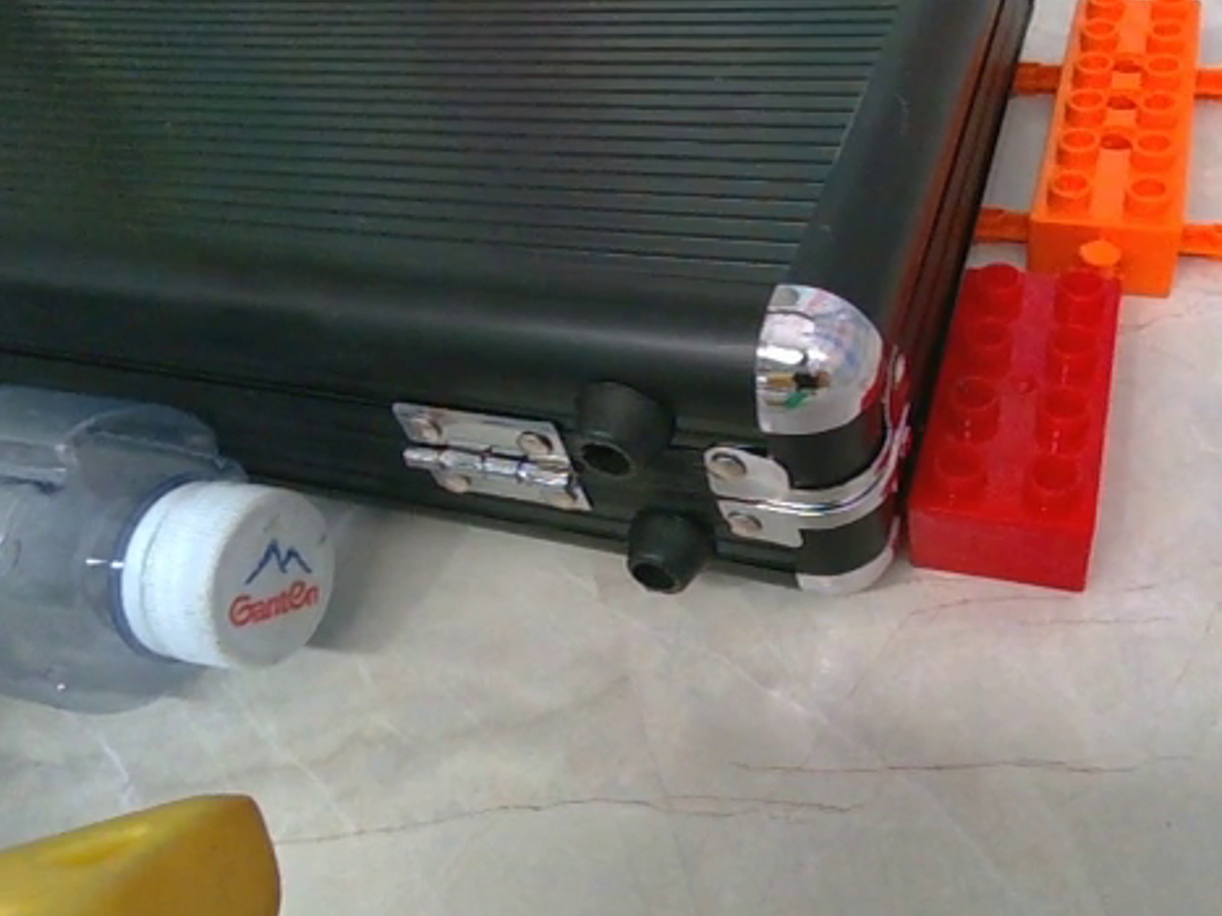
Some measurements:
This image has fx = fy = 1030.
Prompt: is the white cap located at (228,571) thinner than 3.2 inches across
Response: Yes

